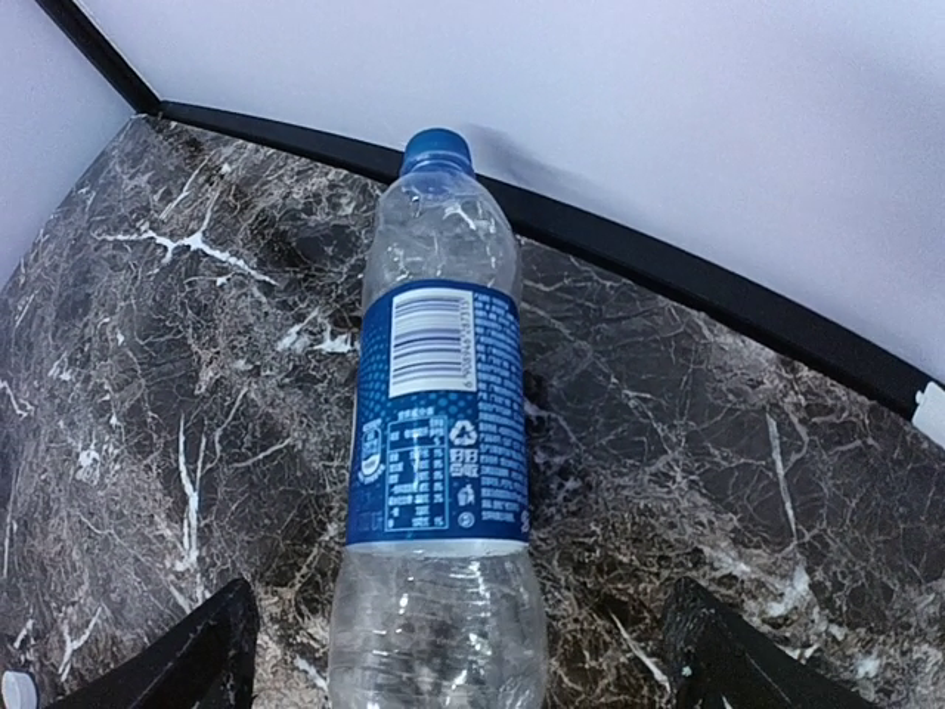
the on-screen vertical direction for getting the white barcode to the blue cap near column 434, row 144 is up
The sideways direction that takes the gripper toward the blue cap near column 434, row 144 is left.
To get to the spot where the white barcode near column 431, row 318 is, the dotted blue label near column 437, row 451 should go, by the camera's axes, 0.00 m left, 0.04 m up and 0.02 m forward.
